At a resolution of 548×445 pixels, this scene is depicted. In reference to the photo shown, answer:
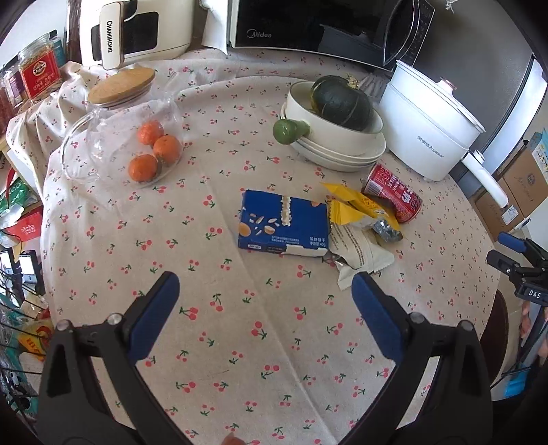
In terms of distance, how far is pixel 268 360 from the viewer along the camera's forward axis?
158 millimetres

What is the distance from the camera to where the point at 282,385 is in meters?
0.145

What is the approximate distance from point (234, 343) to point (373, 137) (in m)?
0.288

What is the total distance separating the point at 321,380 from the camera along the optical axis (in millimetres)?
151

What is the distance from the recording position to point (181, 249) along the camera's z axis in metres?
0.202

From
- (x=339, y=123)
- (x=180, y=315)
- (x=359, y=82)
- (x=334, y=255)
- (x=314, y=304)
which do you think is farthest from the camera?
(x=359, y=82)

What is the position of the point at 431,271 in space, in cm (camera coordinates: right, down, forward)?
(23.6, 8.0, 22.1)

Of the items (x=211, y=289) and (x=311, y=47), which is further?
(x=311, y=47)

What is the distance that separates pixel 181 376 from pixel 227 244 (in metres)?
0.143

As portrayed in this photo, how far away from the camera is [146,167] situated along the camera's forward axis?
0.726 feet

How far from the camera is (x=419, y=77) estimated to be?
0.220 m

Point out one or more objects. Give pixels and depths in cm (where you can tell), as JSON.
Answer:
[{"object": "glass jug", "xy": [113, 136]}, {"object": "bowl", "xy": [342, 136], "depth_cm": 23.4}, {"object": "worktop", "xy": [239, 342], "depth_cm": 16.4}]

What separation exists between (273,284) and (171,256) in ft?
0.350

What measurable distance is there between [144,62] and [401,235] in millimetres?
459

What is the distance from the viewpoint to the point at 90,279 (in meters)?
0.162

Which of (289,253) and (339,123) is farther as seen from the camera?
(339,123)

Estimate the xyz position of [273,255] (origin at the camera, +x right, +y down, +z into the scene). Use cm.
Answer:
(0.9, 4.1, 21.5)

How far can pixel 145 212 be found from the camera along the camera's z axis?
0.714ft
